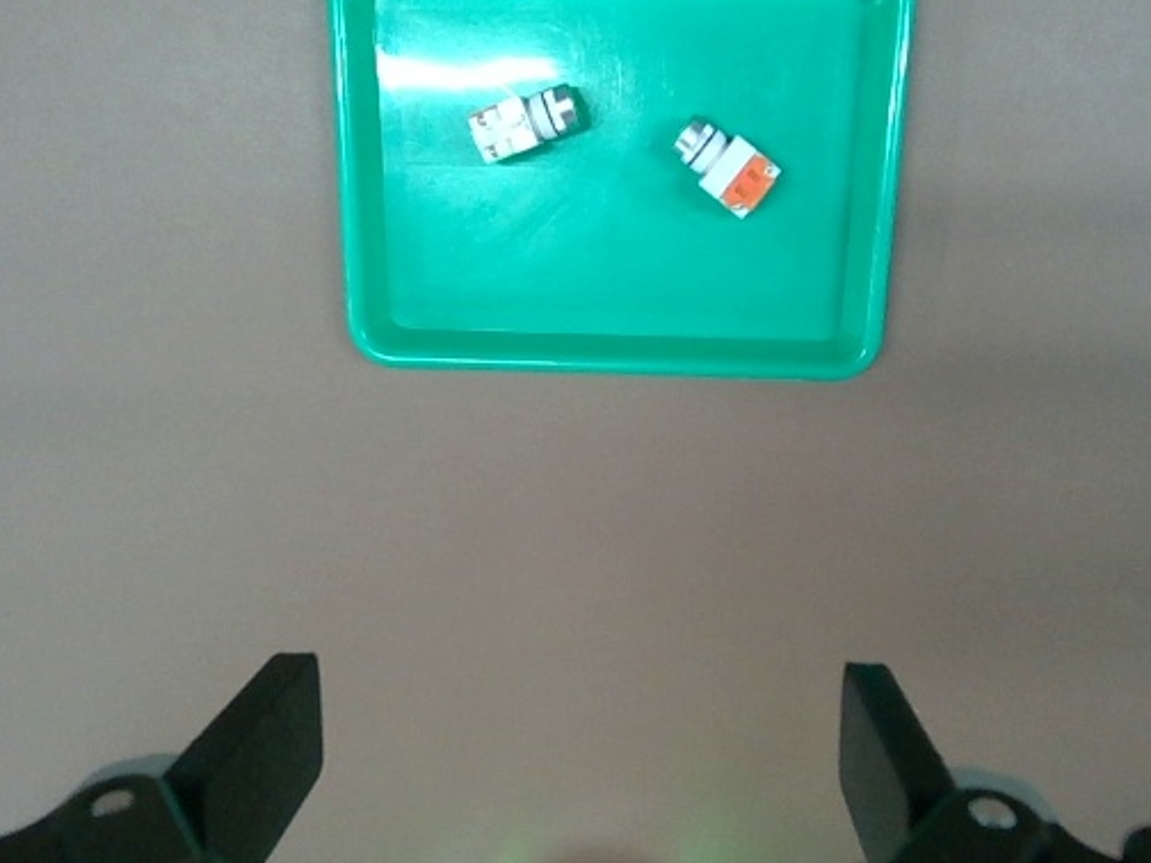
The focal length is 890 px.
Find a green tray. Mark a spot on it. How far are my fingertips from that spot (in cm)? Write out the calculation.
Where the fingertips would meet: at (582, 714), depth ≈ 16.4 cm
Green tray: at (581, 254), depth ≈ 56.8 cm
Forward = object depth - fingertip depth = 56.8 - 16.4 = 40.4 cm
Right of the fingertips ≈ -2.6 cm
Down from the fingertips ≈ -14.2 cm
Straight-line distance = sqrt(forward^2 + right^2 + down^2) = sqrt(40.4^2 + (-2.6)^2 + (-14.2)^2) = 42.9 cm
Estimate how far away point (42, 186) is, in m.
0.559
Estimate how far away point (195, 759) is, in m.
0.117
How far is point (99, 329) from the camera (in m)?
0.585
